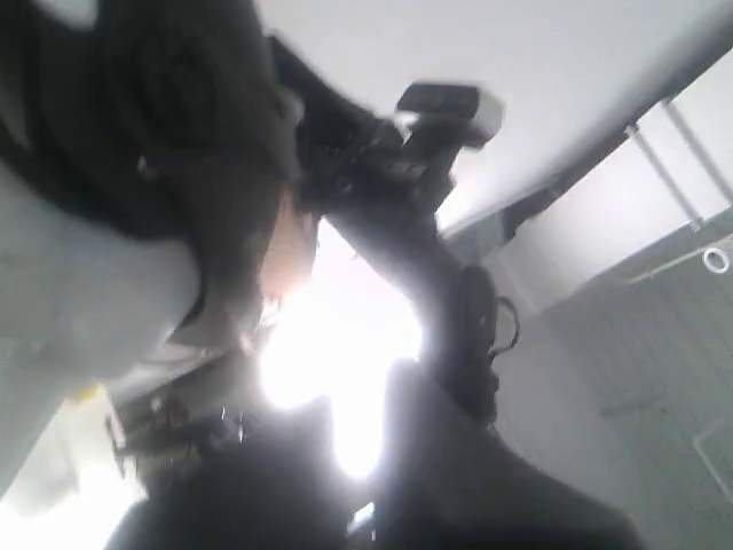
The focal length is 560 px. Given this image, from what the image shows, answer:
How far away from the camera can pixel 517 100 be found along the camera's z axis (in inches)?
82.05

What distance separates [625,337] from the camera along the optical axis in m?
3.955

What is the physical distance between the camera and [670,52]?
2377 millimetres

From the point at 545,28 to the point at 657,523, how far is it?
413.1 centimetres

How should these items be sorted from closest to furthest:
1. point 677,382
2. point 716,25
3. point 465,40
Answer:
point 465,40 → point 716,25 → point 677,382

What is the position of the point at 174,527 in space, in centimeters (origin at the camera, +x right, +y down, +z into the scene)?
(-1.7, 2.5, 5.1)

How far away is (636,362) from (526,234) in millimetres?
1287

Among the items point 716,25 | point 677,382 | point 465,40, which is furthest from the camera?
point 677,382

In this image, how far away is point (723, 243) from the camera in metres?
2.303

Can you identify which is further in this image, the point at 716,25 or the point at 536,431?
the point at 536,431

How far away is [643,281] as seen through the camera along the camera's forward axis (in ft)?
12.018

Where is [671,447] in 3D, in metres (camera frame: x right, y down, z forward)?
(2.179, 1.405, 4.045)

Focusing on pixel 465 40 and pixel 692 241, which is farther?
pixel 692 241

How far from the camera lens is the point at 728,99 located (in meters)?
2.322

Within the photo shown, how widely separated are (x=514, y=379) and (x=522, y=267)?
93.1 centimetres

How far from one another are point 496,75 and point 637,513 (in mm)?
3901

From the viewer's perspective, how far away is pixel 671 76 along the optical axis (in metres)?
2.688

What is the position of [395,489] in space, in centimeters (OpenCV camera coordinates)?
(0.4, 3.3, 7.7)

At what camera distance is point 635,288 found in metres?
3.722

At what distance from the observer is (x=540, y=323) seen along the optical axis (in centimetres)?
435.9

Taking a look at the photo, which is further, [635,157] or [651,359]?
[651,359]

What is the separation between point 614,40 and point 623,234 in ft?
4.269

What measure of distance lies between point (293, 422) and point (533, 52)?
6.334 feet
